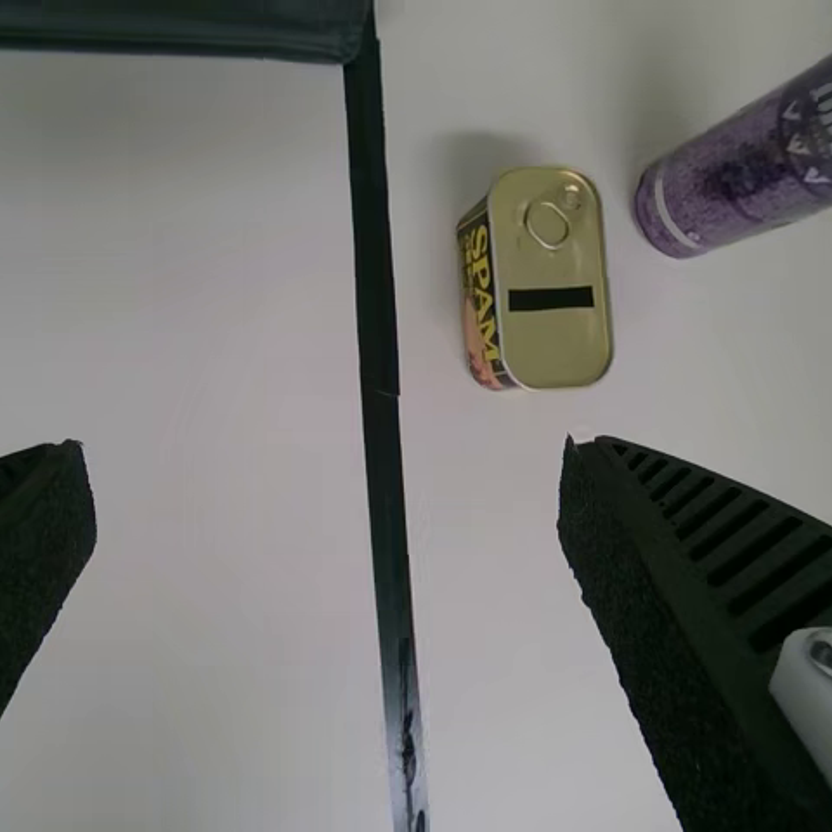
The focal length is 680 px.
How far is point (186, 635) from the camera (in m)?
0.317
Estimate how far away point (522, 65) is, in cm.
35.9
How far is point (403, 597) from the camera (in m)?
0.338
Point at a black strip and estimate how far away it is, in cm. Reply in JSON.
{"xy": [576, 295], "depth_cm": 31.2}
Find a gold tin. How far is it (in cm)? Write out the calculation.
Pixel: (531, 241)
Opposite edges: (525, 168), (541, 389)
Size in the image = √((541 − 525)² + (389 − 168)²) = 222 px
True size ≈ 10.0 cm
Depth = focal length × true size / size in the image = 680 × 10.0 / 222 = 30.6 cm
